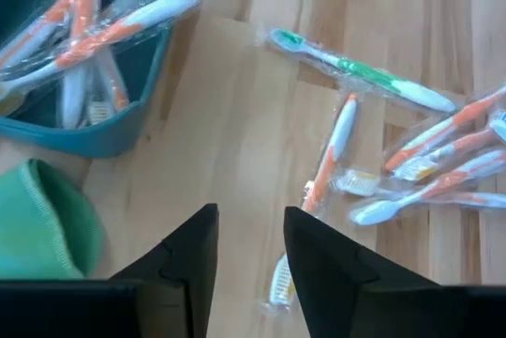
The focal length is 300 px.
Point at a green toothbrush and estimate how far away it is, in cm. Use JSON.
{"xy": [293, 43], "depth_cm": 26.7}
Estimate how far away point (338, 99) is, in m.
0.261
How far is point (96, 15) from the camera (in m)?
0.210
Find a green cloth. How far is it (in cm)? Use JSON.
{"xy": [19, 231], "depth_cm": 18.3}
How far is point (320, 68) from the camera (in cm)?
26.7
